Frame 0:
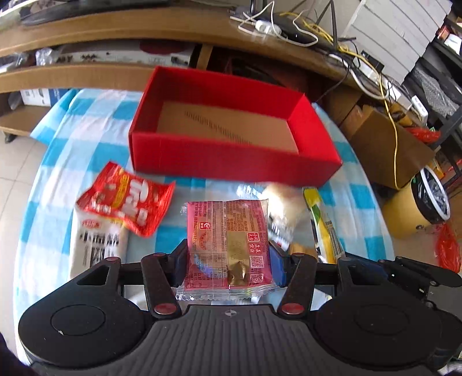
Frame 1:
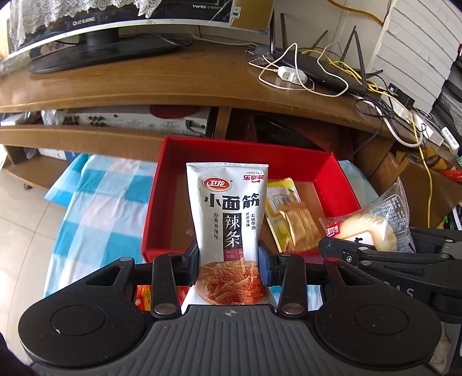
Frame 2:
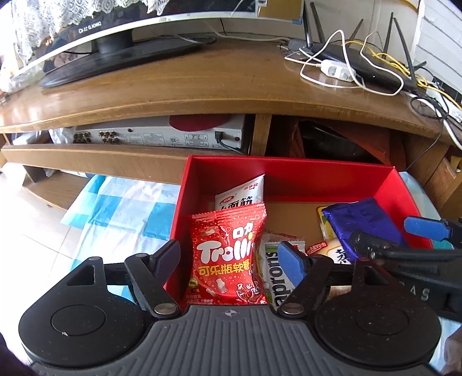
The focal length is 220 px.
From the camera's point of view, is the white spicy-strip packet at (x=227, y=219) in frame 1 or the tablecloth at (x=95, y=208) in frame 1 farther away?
tablecloth
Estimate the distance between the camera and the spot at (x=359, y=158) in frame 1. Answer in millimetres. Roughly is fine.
526
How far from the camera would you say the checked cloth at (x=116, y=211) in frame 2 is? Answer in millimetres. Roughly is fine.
274
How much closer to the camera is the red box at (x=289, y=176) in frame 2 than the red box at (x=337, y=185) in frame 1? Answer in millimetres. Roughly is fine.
68
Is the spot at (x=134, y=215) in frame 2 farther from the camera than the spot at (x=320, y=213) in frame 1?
no
